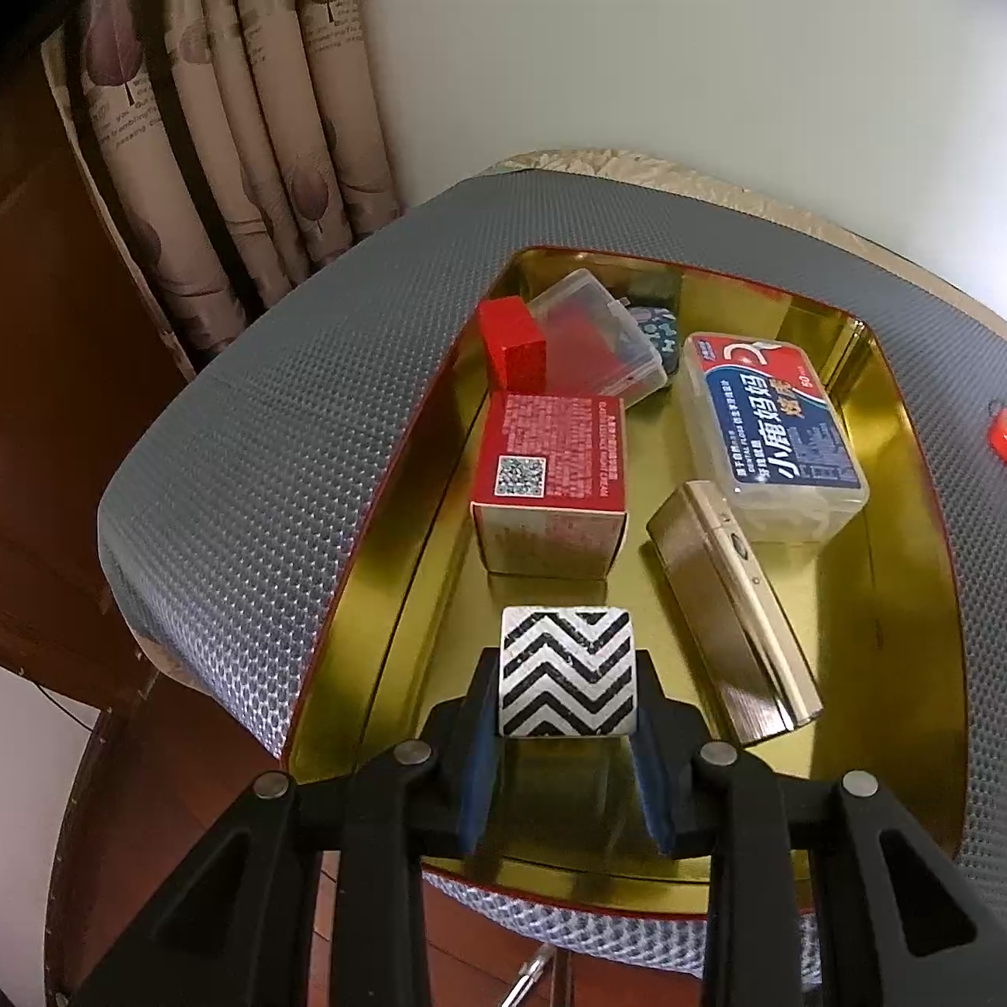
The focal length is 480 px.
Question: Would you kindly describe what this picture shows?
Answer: A black gripper holds a zigzag-patterned block over a shiny gold-coloured tin containing several small items, set on a grey textured surface beside a patterned curtain.

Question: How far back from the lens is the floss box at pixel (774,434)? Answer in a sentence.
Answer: It's 15.2 centimeters away.

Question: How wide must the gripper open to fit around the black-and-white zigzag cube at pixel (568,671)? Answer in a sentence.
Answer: It's about 2.9 centimeters across.

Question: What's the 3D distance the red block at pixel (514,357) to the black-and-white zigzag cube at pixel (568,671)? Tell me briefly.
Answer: Roughly 9.3 centimeters in a straight line.

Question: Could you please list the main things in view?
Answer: Tin, red block, carton, plastic boxes, shiny metallic object, patterned cube, gripper, curtain

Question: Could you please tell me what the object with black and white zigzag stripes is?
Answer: A small cube-like block

